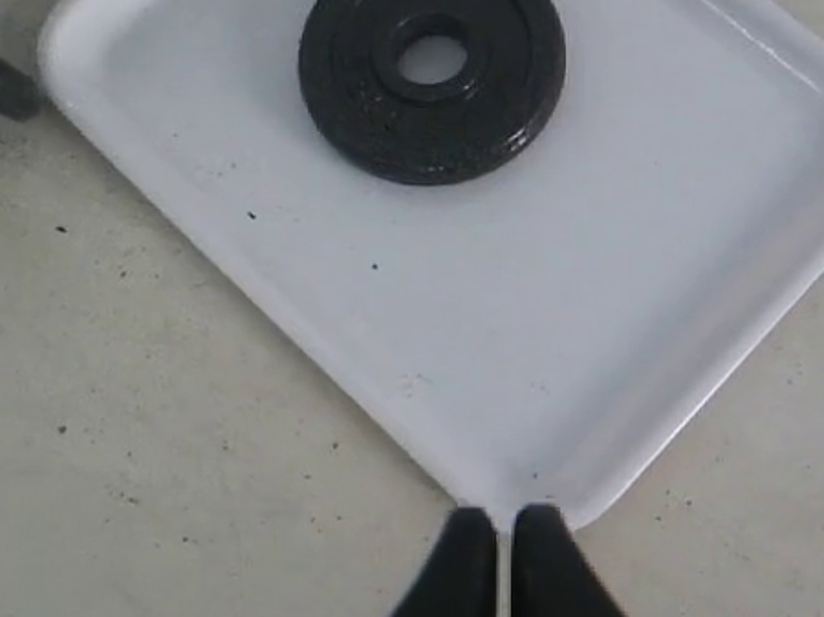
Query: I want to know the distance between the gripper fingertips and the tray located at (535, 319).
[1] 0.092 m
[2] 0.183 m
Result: 2
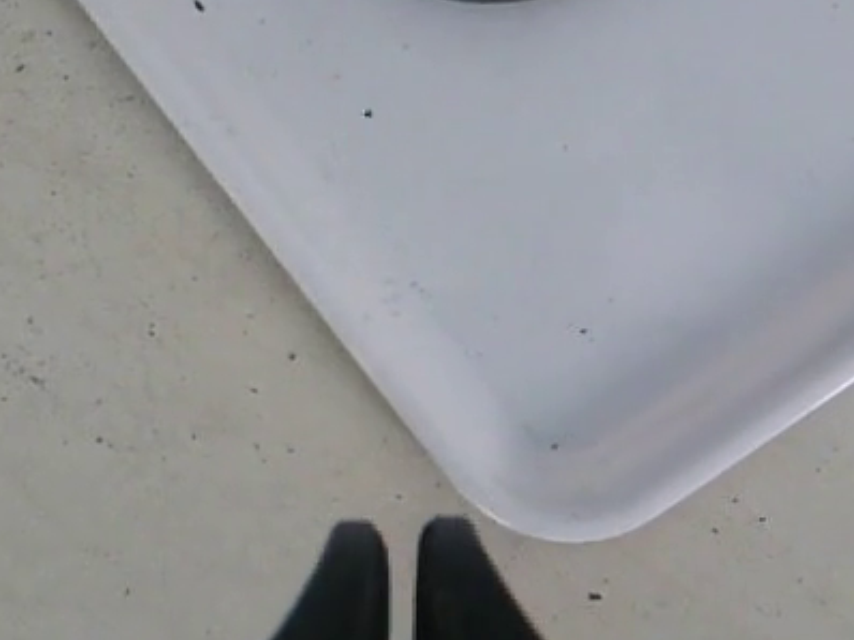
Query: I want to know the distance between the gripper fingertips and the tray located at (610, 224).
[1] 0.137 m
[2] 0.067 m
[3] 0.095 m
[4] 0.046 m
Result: 1
